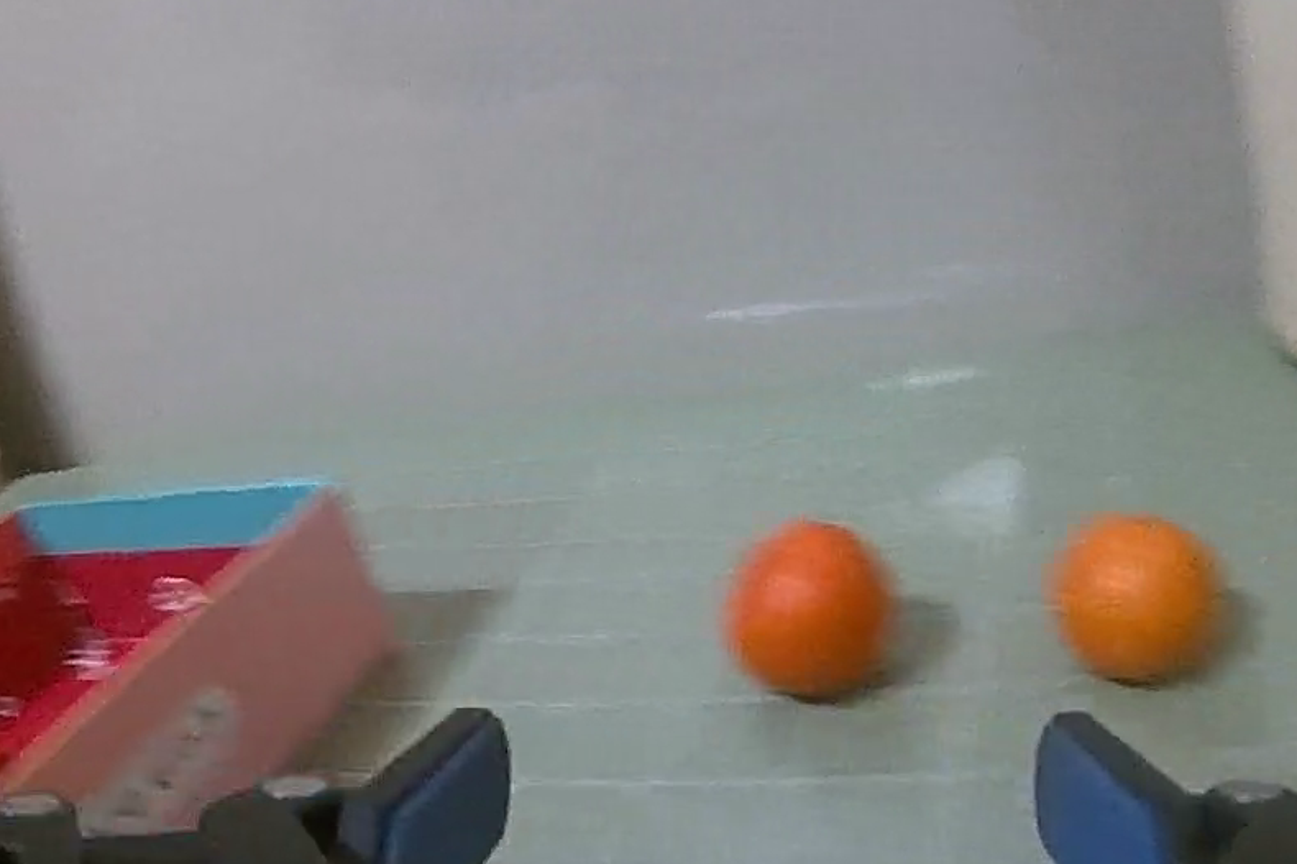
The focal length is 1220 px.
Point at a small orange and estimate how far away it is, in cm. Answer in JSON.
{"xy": [1136, 592], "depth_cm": 25.2}
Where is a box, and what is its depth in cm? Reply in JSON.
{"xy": [151, 651], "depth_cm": 26.3}
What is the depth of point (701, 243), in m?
0.540
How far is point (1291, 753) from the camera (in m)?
0.230
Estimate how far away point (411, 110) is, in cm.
55.2
